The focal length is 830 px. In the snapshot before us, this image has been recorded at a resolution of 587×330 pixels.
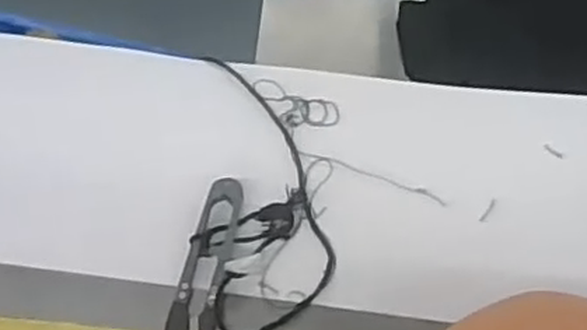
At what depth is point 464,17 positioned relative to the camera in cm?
81.9

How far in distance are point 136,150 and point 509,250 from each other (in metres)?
0.204

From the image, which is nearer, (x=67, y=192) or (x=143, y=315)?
(x=143, y=315)

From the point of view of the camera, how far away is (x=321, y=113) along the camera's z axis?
46.2 centimetres

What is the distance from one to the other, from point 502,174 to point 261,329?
152mm

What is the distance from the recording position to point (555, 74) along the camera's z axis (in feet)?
2.622

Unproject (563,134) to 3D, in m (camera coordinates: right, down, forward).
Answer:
(0.146, -0.016, 0.445)

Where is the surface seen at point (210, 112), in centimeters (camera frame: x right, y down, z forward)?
(-4.5, -2.9, 45.9)

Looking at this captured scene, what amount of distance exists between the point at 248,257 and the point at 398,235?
0.077m

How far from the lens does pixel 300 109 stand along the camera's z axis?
46.4cm

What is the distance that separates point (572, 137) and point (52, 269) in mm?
278

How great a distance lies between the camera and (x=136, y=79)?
1.547 ft

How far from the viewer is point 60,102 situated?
471mm

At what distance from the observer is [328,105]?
1.528 ft

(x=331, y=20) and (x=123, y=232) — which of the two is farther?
(x=331, y=20)

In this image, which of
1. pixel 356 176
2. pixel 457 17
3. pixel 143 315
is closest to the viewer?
pixel 143 315

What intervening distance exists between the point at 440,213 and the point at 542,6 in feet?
1.487

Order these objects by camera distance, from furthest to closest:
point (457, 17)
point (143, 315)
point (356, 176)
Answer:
point (457, 17) → point (356, 176) → point (143, 315)

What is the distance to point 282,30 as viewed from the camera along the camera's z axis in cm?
82.3

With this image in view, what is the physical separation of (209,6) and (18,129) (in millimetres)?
1301

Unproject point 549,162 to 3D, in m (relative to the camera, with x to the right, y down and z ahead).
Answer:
(0.136, -0.001, 0.438)

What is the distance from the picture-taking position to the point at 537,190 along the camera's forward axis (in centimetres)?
43.2

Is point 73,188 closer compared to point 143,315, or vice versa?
point 143,315
